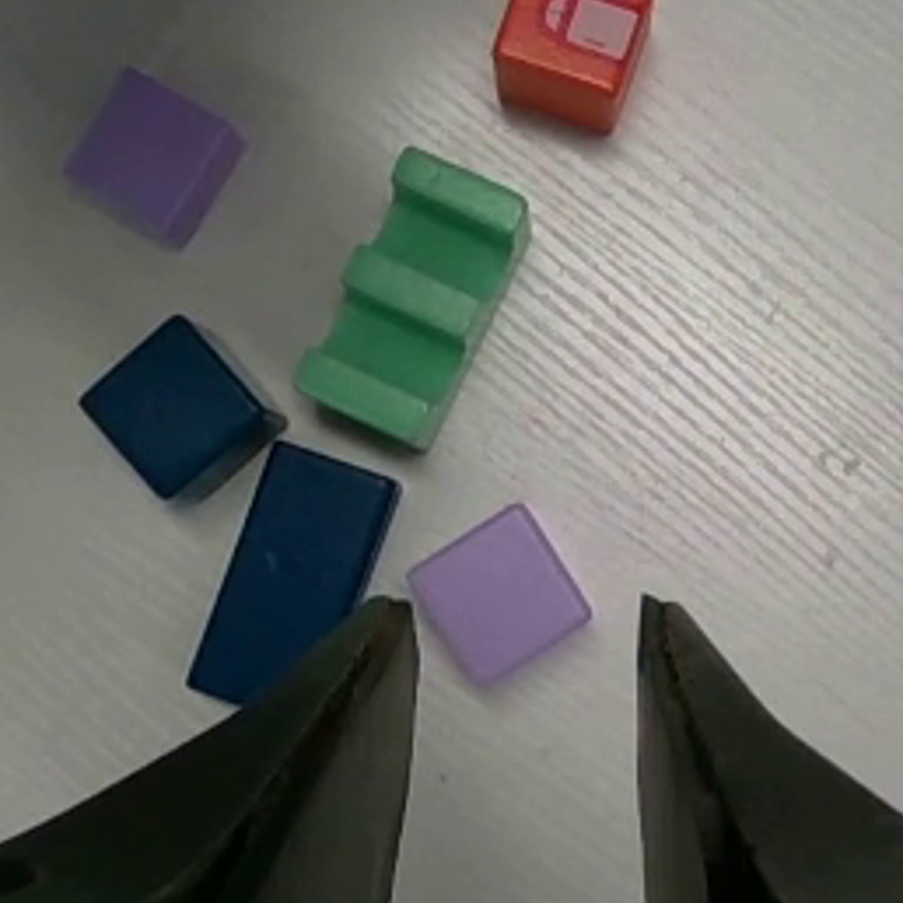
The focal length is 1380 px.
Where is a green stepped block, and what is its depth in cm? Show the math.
Location: (428, 285)
Edges: (357, 422), (475, 176)
Size in the image = sqrt((475 - 357)^2 + (422 - 176)^2) = 273 px
Real size: about 5.9 cm
Depth = focal length * real size / size in the image = 1380 * 5.9 / 273 = 29.8 cm
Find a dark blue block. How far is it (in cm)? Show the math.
Location: (173, 407)
Edges: (128, 354), (234, 471)
Size in the image = sqrt((234 - 128)^2 + (471 - 354)^2) = 158 px
Real size: about 3.4 cm
Depth = focal length * real size / size in the image = 1380 * 3.4 / 158 = 29.7 cm
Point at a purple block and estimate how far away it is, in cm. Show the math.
Location: (498, 593)
Edges: (441, 634), (558, 558)
Size in the image = sqrt((558 - 441)^2 + (634 - 558)^2) = 140 px
Real size: about 3.0 cm
Depth = focal length * real size / size in the image = 1380 * 3.0 / 140 = 29.6 cm
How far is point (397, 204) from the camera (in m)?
0.308
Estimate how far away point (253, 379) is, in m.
0.322
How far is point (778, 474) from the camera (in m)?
0.325
